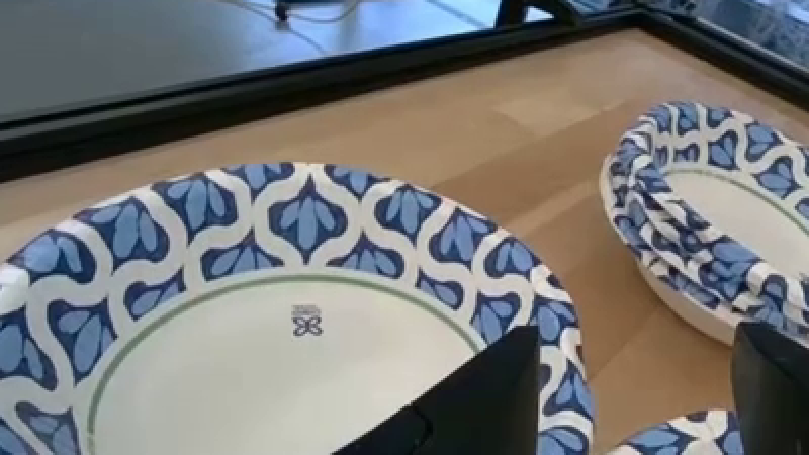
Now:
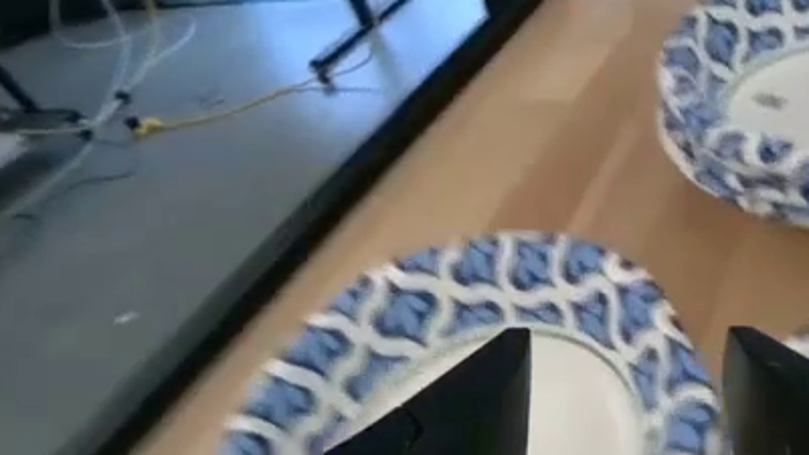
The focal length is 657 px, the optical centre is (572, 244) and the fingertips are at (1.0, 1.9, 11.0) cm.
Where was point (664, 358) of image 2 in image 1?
[556, 378]
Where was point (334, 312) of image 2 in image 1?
[238, 178]
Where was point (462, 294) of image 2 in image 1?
[374, 231]
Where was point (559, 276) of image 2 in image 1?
[481, 262]
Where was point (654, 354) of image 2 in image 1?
[547, 371]
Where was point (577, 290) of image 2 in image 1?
[493, 283]
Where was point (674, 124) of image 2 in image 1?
[619, 170]
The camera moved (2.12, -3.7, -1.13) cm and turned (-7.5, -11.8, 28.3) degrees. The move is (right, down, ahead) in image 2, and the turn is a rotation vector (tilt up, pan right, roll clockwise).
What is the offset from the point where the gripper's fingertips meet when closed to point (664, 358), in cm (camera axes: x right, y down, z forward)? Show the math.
Match in image 1: (556, 378)
Lens distortion: small
Corrected for the turn = (556, 378) rotated by (7.5, 11.8, -28.3) degrees = (732, 254)
Shift in y = 254 - 358 = -104 px
Pixels from centre = 254 - 244 = 10 px
Depth = (focal length * move down - pixels from centre * move ahead) / shift = (657 * (-3.7) - 10 * (-1.13)) / (-104) = (-2430.9 - (-11.3)) / (-104) = -2419.6 / (-104) = 23.3 cm
Right of the camera = (x - centre x) * depth / focal length = (664 - 572) * 23.3 / 657 = 3.3 cm
Down from the camera = (y - centre y) * depth / focal length = (358 - 244) * 23.3 / 657 = 4.0 cm
Offset = (right, down, depth) - fingertips = (3.3, 4.0, 23.3) - (1.0, 1.9, 11.0) = (2.3, 2.1, 12.3) cm
Between the fingers? no
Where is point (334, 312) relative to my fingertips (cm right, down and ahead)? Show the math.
Match in image 1: (238, 178)
Lens distortion: small
Corrected for the turn = (238, 178) rotated by (7.5, 11.8, -28.3) degrees = (376, 226)
Shift in y = 226 - 312 = -86 px
Pixels from centre = 226 - 244 = -18 px
Depth = (focal length * move down - pixels from centre * move ahead) / shift = (657 * (-3.7) - (-18) * (-1.13)) / (-86) = (-2430.9 - 20.34) / (-86) = -2451.24 / (-86) = 28.5 cm
Right of the camera = (x - centre x) * depth / focal length = (334 - 572) * 28.5 / 657 = -10.3 cm
Down from the camera = (y - centre y) * depth / focal length = (312 - 244) * 28.5 / 657 = 2.9 cm
Offset = (right, down, depth) - fingertips = (-10.3, 2.9, 28.5) - (1.0, 1.9, 11.0) = (-11.3, 1.0, 17.5) cm
Between the fingers? no
